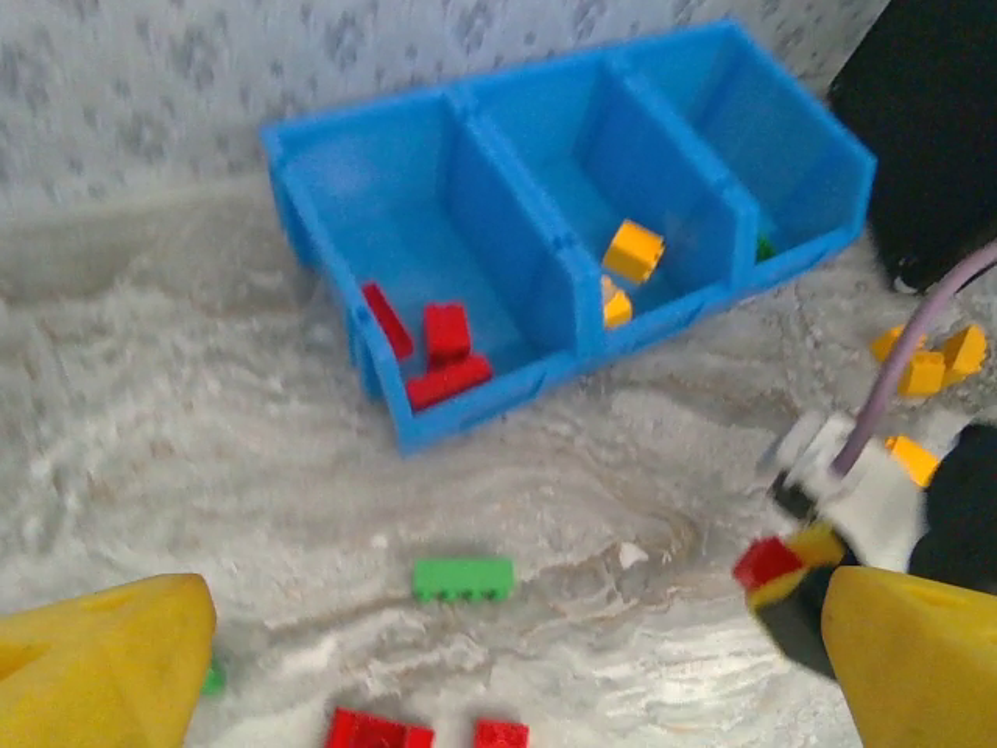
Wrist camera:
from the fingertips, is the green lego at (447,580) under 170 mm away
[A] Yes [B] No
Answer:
B
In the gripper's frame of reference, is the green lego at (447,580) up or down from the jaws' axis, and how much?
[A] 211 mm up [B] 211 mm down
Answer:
B
